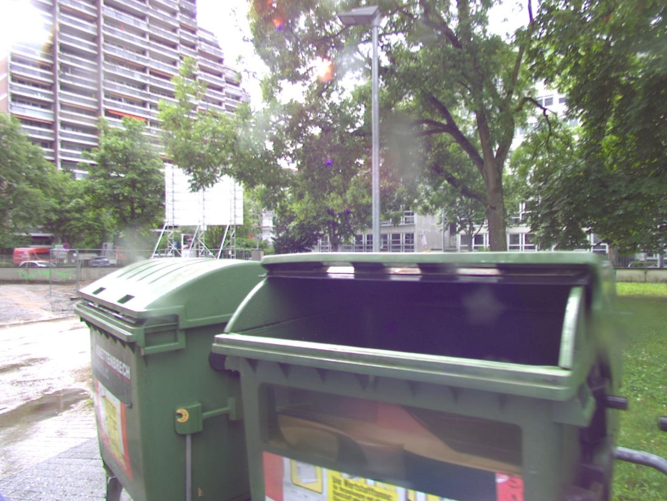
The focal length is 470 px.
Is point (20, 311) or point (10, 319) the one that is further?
point (20, 311)

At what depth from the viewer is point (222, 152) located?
10237mm

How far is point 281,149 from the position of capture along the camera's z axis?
31.5 feet

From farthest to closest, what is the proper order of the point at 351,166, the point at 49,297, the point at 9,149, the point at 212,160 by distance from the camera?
the point at 9,149, the point at 49,297, the point at 351,166, the point at 212,160

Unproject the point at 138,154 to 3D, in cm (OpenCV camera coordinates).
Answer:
(-1370, -658, 3446)

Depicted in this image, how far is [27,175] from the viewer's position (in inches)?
1595

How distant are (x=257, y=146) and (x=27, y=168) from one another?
35889mm

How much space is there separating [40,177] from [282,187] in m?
34.0

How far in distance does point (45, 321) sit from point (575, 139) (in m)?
18.2

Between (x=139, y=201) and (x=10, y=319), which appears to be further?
(x=139, y=201)

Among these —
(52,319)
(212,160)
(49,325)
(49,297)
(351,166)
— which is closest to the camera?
(212,160)

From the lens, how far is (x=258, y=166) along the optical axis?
451 inches

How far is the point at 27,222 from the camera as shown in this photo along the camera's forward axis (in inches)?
1436

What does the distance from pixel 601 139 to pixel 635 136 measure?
93 centimetres

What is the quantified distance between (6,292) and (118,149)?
52.3 feet

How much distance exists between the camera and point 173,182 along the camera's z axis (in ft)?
95.9

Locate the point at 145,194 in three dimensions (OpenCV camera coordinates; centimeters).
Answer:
(-1313, -381, 3429)

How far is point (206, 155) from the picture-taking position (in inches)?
370

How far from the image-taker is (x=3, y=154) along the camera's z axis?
4130cm

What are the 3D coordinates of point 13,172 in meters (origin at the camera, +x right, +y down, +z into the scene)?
(-24.64, -5.83, 38.27)

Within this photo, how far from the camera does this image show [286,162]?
40.2 feet

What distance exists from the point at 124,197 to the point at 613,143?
29816 millimetres

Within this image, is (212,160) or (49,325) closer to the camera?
(212,160)
